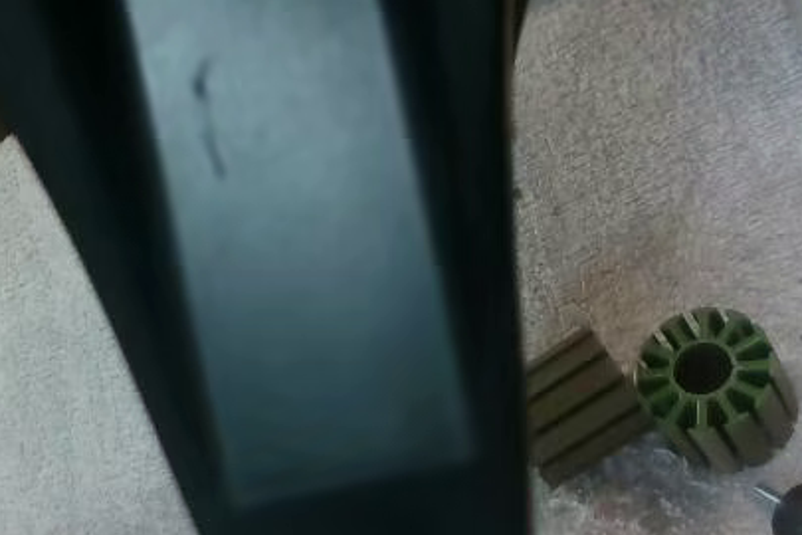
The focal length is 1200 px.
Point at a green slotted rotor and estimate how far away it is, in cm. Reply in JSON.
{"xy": [713, 389], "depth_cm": 36.5}
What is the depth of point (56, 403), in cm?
55.6
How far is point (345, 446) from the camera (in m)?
0.092
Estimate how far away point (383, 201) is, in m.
0.088
